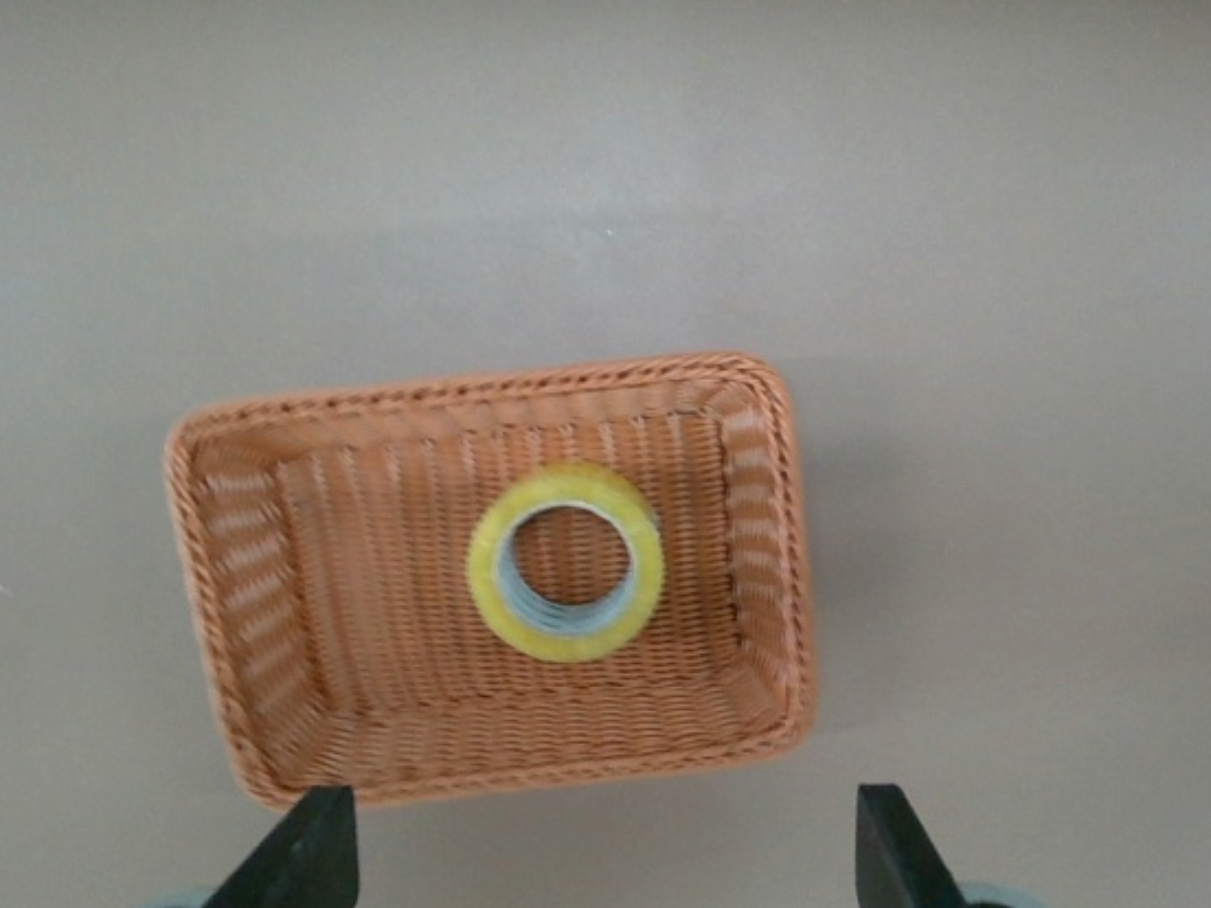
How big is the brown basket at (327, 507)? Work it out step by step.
Real size ≈ 34.4 cm
Edges: (195, 614), (804, 551)
Size in the image = √((804 - 195)² + (614 - 551)²) = 612 px
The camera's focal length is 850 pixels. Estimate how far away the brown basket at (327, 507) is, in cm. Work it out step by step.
Distance = focal length · real size / size in the image = 850 · 34.4 / 612 = 47.8 cm
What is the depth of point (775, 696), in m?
0.515
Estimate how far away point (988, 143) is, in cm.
51.1
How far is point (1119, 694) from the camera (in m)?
0.583
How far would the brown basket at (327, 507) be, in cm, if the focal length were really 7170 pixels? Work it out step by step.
Distance = focal length · real size / size in the image = 7170 · 34.4 / 612 = 403.0 cm
